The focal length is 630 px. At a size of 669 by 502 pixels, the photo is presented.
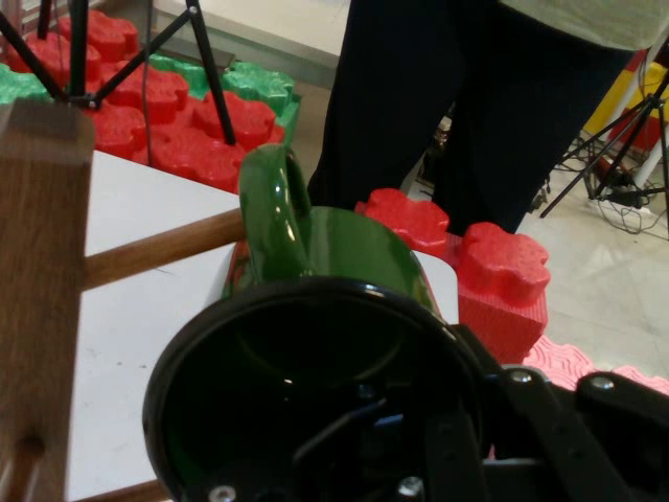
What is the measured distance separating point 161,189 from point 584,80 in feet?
1.796

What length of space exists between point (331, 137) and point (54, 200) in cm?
89.6

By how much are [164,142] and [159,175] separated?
19.1cm

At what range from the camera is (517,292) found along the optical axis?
853 mm

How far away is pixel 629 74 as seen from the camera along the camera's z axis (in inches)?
107.44

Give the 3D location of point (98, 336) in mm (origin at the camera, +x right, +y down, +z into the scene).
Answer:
(-195, 70, 525)

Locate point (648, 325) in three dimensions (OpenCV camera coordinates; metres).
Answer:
(0.909, 0.216, 1.853)

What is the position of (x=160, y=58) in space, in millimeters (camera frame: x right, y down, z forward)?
(-298, -330, 1087)

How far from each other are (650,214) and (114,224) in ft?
7.563

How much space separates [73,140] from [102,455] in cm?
35.5

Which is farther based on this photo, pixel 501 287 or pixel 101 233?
pixel 501 287

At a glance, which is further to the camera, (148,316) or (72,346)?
(148,316)

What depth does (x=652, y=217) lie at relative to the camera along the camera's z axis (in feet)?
7.982

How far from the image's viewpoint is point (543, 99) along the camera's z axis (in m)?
0.843

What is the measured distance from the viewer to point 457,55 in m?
0.844

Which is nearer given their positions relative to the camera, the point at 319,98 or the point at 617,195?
the point at 319,98

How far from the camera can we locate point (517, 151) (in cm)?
90.3

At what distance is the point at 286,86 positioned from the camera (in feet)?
3.750

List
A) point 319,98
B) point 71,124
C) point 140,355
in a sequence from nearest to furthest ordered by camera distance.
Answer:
point 71,124
point 140,355
point 319,98

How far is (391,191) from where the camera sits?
0.924 m

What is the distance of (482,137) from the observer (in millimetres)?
915

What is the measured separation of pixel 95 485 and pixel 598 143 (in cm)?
254.6

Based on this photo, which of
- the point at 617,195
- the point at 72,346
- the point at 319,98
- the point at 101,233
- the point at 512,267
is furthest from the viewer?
the point at 617,195
